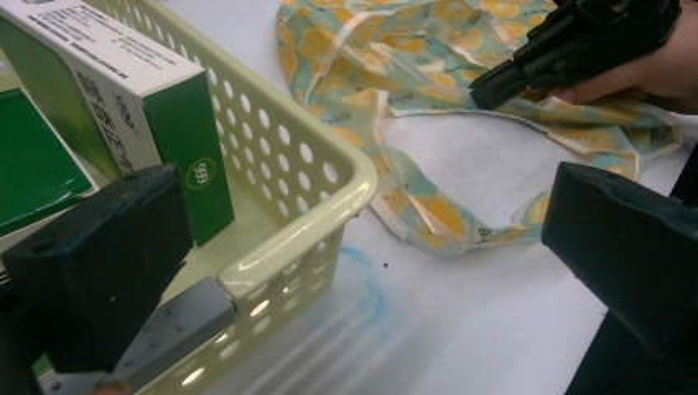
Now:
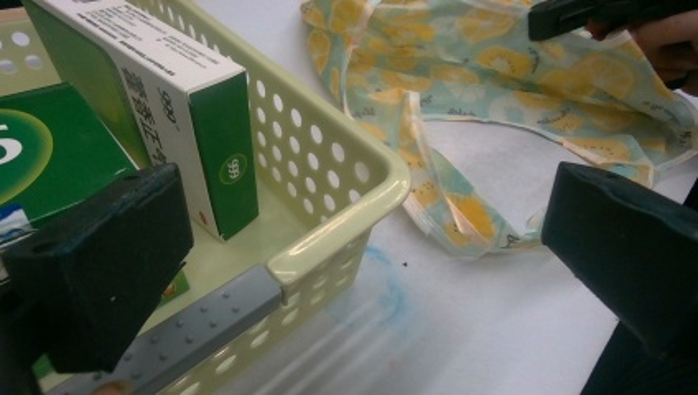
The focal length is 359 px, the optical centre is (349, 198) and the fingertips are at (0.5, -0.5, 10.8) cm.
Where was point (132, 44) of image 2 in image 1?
[84, 46]
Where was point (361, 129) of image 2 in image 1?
[327, 128]
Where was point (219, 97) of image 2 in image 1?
[178, 100]
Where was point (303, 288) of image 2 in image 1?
[272, 296]
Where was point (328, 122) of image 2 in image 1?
[294, 122]
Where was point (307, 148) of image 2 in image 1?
[276, 150]
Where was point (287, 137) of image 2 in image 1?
[257, 138]
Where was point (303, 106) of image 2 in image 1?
[269, 106]
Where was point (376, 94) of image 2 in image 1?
[350, 97]
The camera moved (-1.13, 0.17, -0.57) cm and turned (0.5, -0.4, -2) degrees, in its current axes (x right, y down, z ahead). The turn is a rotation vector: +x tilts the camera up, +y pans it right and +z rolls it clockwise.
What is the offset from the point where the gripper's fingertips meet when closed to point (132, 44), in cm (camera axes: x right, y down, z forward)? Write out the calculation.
In image 1: (84, 46)
Lens distortion: small
Without the rotation = (84, 46) rotated by (-0.5, 0.4, 2) degrees = (94, 41)
Disparity in x = 94 - 132 = -38 px
Pixels from centre = 94 - 349 = -255 px
Depth = (focal length * move right - pixels from centre * move ahead) / disparity = (359 * (-1.13) - (-255) * (-0.57)) / (-38) = (-405.67 - 145.35) / (-38) = -551.02 / (-38) = 14.5 cm
Right of the camera: about -8.9 cm
Down from the camera: about -6.3 cm
From the fingertips = (right, down, depth) - fingertips = (-8.9, -6.3, 14.5) - (0.5, -0.5, 10.8) = (-9.4, -5.8, 3.7) cm
Would closing now pinch that exact spot? no
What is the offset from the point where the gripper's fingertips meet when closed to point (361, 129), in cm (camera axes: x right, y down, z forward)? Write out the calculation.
In image 1: (327, 128)
Lens distortion: small
Without the rotation = (327, 128) rotated by (-0.5, 0.4, 2) degrees = (332, 131)
Disparity in x = 332 - 361 = -29 px
Pixels from centre = 332 - 349 = -17 px
Depth = (focal length * move right - pixels from centre * move ahead) / disparity = (359 * (-1.13) - (-17) * (-0.57)) / (-29) = (-405.67 - 9.69) / (-29) = -415.36 / (-29) = 14.3 cm
Right of the camera = (x - centre x) * depth / focal length = (361 - 349) * 14.3 / 359 = 0.5 cm
Down from the camera = (y - centre y) * depth / focal length = (129 - 198) * 14.3 / 359 = -2.7 cm
From the fingertips = (right, down, depth) - fingertips = (0.5, -2.7, 14.3) - (0.5, -0.5, 10.8) = (0.0, -2.2, 3.5) cm
Would closing now pinch that exact spot? no
